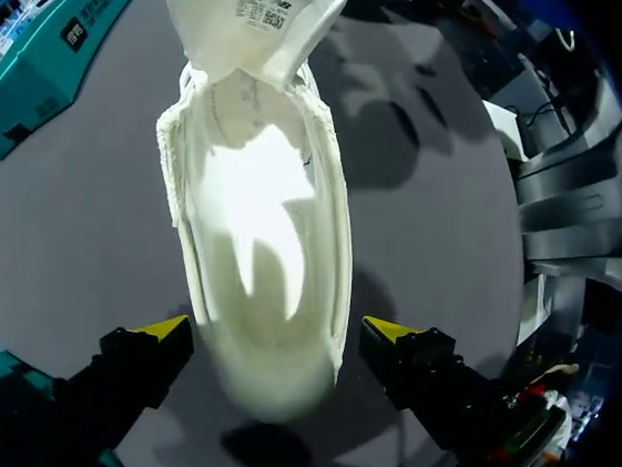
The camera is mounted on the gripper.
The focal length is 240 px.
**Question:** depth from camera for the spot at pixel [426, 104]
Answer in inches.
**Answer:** Roughly 8.9 in from the viewpoint.

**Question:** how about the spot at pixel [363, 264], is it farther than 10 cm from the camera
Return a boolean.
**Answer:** True

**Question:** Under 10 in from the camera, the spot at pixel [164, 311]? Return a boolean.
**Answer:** True

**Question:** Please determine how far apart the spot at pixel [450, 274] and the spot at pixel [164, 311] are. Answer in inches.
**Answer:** Close to 10.6 in.

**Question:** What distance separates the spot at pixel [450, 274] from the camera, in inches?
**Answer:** Around 8.0 in.

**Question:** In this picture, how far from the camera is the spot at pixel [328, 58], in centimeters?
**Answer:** 21.4 cm.

